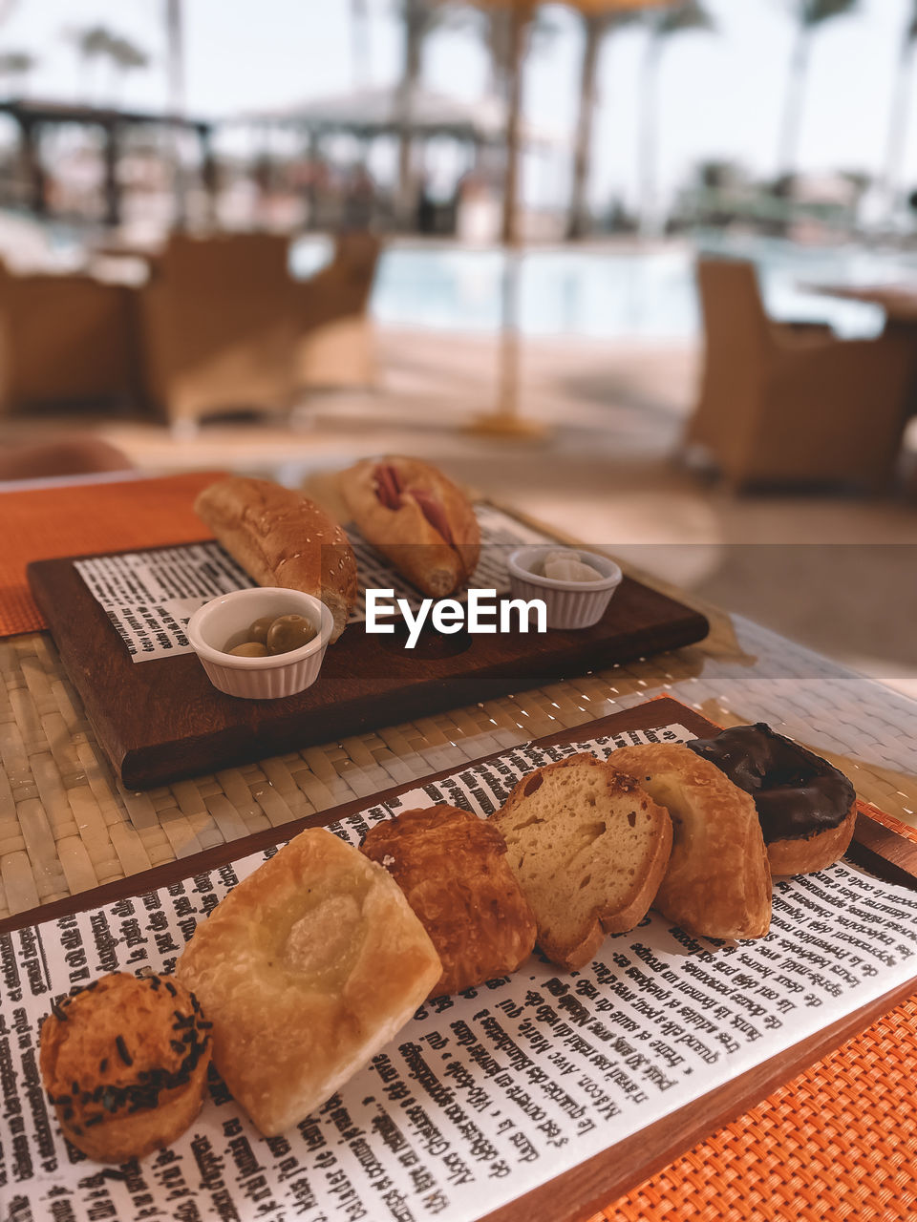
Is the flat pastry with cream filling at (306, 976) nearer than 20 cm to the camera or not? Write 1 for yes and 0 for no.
0
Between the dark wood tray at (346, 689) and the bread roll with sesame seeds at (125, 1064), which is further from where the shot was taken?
The dark wood tray.
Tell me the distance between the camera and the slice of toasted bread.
Roughly 42.2 cm.
